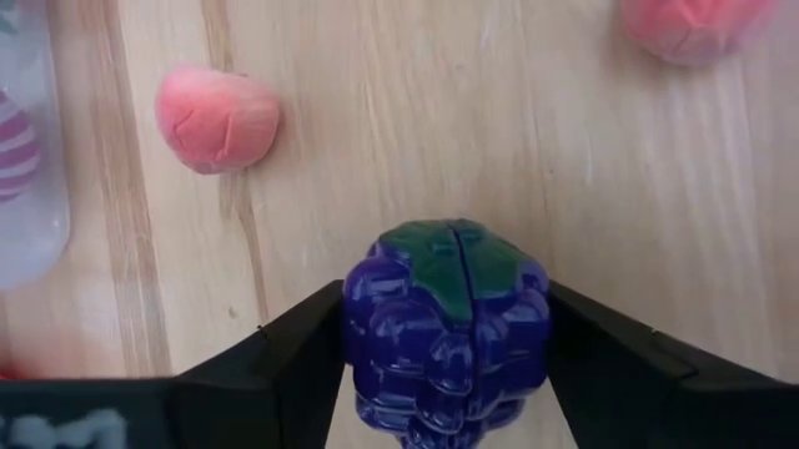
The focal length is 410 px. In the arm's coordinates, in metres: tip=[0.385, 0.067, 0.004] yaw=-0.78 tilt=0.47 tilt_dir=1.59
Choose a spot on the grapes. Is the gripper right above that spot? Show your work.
Grapes: pixel (446, 326)
Where the gripper would land: (441, 295)
Error right in the image ~ 0.009 m
Error up in the image ~ 0.001 m
Image right, in the arm's axes = (cos(yaw), sin(yaw)) = (cos(-0.78), sin(-0.78)) = (0.711, -0.703)
Image up, in the arm's axes = (-sin(yaw), cos(yaw)) = (0.703, 0.711)
Move = error right * image right + error up * image up = 0.009 * (0.711, -0.703) + 0.001 * (0.703, 0.711) = (0.007, -0.006) m
Goal = tip + move = (0.385, 0.067) + (0.007, -0.006) = (0.392, 0.061) m
Distance to move = sqrt(0.007**2 + (-0.006)**2) = 0.009 m
Lined up (within 0.02 m)? 0.009 < 0.02, so yes
